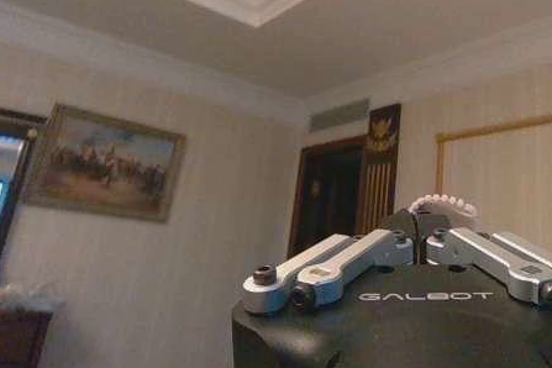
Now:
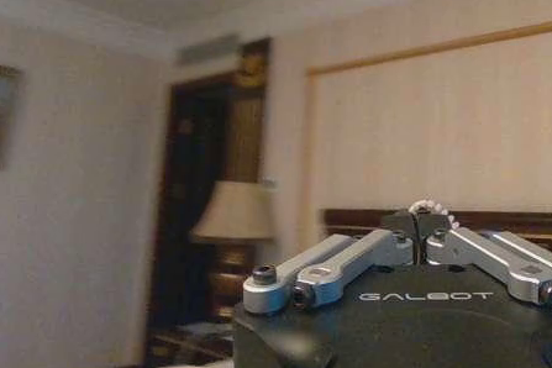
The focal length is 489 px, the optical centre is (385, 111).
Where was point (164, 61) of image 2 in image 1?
[299, 126]
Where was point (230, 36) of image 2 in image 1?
[360, 103]
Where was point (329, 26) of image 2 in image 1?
[458, 93]
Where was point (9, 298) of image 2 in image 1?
[164, 343]
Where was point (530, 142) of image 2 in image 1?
out of view
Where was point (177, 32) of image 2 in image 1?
[311, 99]
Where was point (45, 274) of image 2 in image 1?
[192, 323]
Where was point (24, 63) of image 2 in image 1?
[186, 129]
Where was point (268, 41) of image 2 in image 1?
[397, 107]
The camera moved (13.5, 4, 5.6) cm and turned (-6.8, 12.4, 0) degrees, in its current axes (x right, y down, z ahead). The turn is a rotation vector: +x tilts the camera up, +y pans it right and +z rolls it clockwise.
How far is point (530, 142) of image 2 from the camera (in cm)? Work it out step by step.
In image 1: out of view, so can't triangulate
Depth by eye ≈ 204.9 cm
